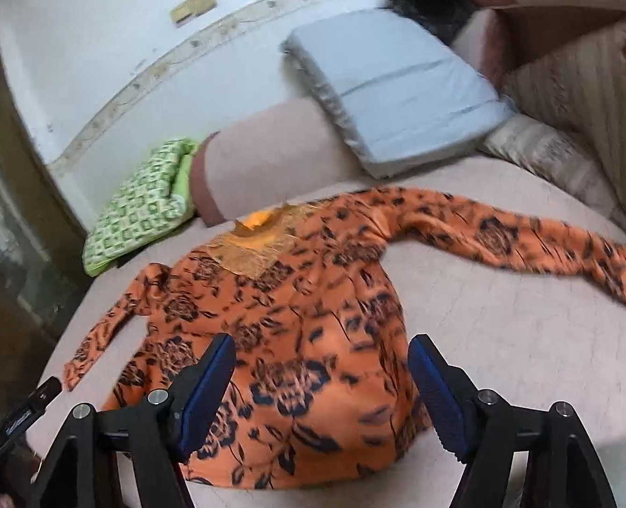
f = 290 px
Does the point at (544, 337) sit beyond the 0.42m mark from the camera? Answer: No.
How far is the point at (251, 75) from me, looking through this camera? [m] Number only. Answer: 0.825
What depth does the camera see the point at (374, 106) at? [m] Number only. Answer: 0.502
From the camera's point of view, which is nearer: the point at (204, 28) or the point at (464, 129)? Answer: point at (464, 129)
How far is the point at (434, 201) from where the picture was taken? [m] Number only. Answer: 0.368
